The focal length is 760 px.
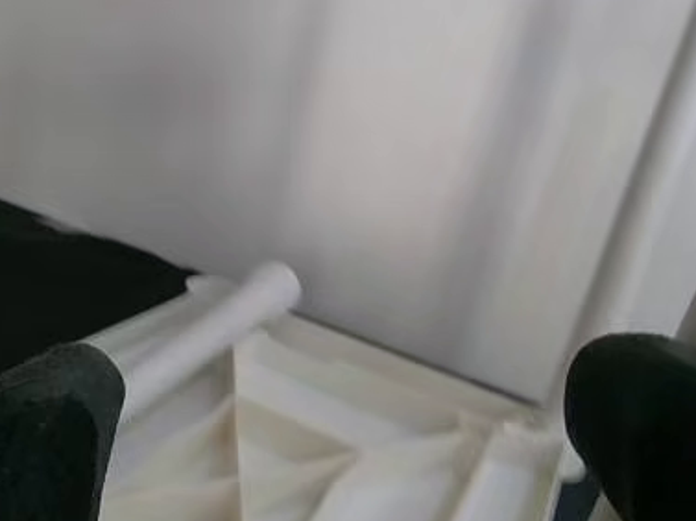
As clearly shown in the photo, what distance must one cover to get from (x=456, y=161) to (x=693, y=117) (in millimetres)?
250

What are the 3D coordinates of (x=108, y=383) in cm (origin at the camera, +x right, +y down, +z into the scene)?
(-3.1, 1.6, 9.4)

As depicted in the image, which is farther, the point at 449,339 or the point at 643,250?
the point at 449,339

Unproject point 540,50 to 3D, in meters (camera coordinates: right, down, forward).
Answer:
(0.153, -0.168, 0.614)

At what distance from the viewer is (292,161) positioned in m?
0.725

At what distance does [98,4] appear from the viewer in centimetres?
74.4

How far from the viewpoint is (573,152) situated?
625 mm

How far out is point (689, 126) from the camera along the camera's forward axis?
0.453m

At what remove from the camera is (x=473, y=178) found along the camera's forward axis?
2.226 feet

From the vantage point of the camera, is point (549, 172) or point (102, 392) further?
point (549, 172)

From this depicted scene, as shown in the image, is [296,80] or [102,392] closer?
[102,392]

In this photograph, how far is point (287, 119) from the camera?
71.7 cm

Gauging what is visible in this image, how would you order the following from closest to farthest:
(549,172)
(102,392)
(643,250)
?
(102,392)
(643,250)
(549,172)

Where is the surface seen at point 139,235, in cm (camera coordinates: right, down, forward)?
(-22.1, -2.7, 78.2)

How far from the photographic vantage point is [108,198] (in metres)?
0.780

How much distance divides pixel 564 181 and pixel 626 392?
57.4 cm

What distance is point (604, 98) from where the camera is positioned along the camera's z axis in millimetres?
602

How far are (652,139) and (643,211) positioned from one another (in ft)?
0.142

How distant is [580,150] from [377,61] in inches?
7.59

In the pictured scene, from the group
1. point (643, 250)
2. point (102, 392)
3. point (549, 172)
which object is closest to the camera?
point (102, 392)

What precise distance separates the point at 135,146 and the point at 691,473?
746mm

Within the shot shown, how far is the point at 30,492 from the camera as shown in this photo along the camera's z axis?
0.223ft
